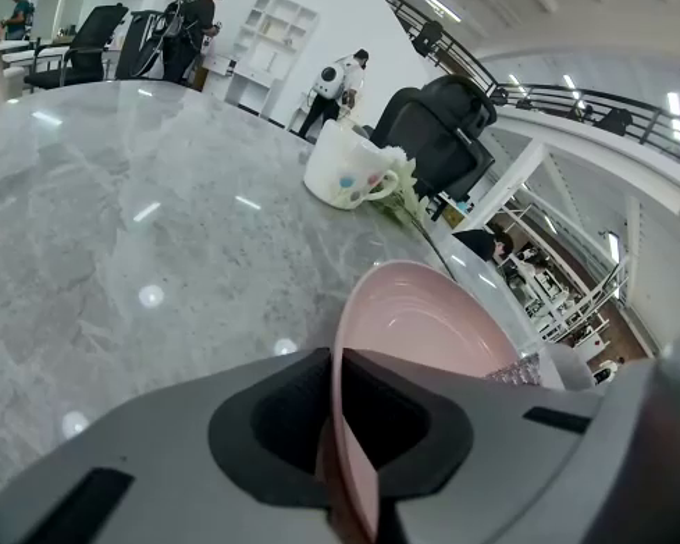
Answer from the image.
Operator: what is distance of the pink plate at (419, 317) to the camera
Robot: 18.8 centimetres
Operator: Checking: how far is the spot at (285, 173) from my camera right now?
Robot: 25.9 centimetres
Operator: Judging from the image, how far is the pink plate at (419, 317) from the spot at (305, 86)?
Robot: 360.3 centimetres
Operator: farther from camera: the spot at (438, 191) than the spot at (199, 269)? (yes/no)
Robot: yes
